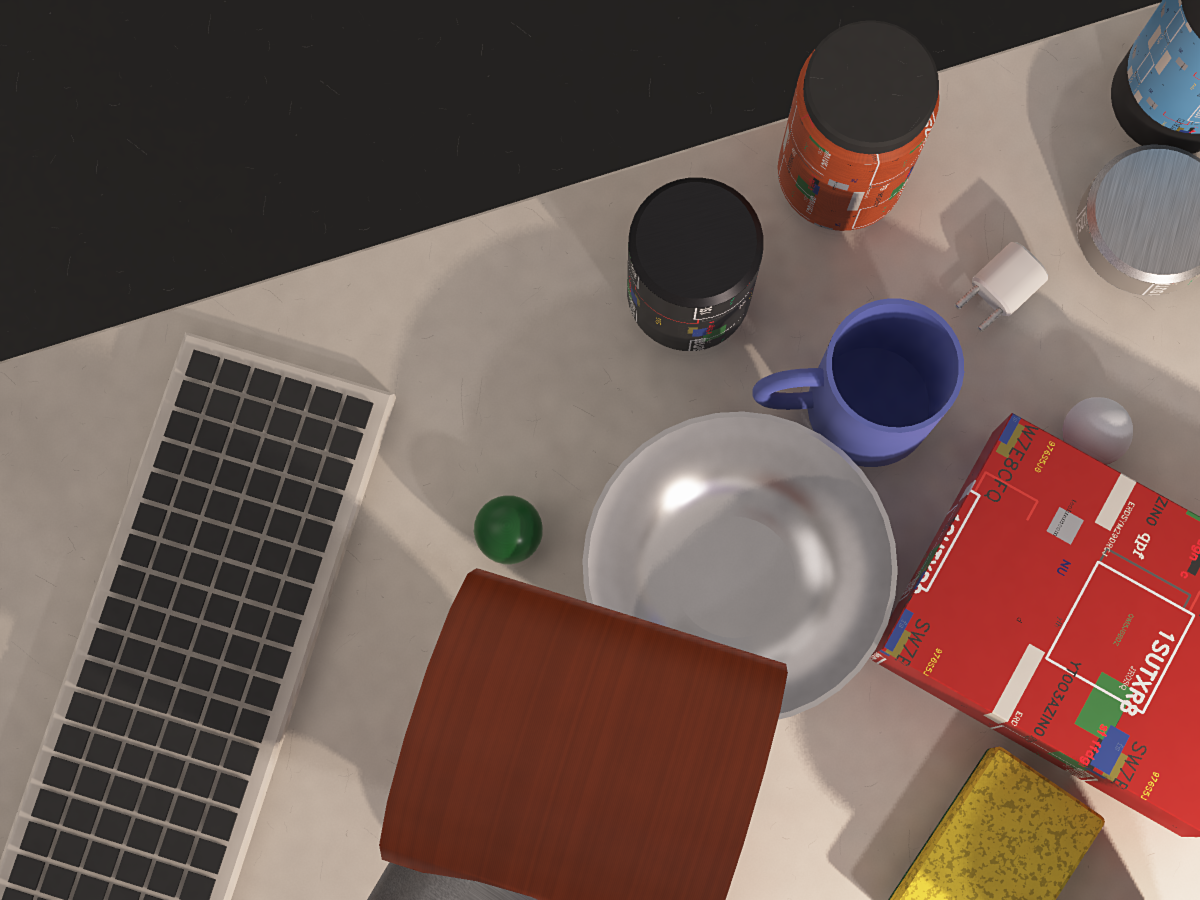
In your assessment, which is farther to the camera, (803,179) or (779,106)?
(779,106)

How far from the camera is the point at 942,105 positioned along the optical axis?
120.3 centimetres

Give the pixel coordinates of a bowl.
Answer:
(749, 547)

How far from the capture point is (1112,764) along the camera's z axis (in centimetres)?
107.1

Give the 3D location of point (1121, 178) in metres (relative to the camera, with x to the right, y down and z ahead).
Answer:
(0.306, -0.159, 1.157)

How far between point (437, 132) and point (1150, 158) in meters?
0.861

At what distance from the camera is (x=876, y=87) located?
1.048m

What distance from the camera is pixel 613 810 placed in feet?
1.839

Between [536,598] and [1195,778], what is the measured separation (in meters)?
0.599

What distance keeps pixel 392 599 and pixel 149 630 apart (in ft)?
0.458

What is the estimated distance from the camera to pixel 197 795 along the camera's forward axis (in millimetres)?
1113

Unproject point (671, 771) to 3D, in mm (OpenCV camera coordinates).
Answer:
(20, 92, 562)

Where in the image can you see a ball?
(1099, 429)

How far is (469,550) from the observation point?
1155mm

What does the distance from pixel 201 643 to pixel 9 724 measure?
123mm

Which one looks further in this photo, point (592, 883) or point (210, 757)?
point (210, 757)

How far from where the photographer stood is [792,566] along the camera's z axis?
3.765ft

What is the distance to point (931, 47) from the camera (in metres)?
1.877
